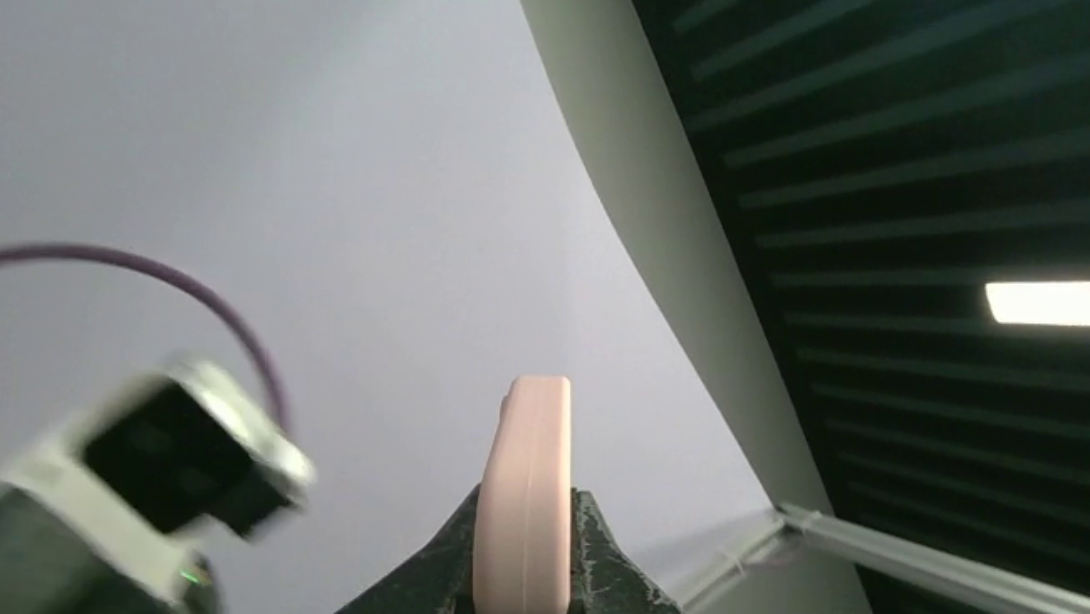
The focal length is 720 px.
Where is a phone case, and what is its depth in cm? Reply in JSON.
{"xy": [525, 442], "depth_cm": 11.6}
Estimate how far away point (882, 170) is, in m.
1.99
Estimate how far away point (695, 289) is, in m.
2.55
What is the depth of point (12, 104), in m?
0.64
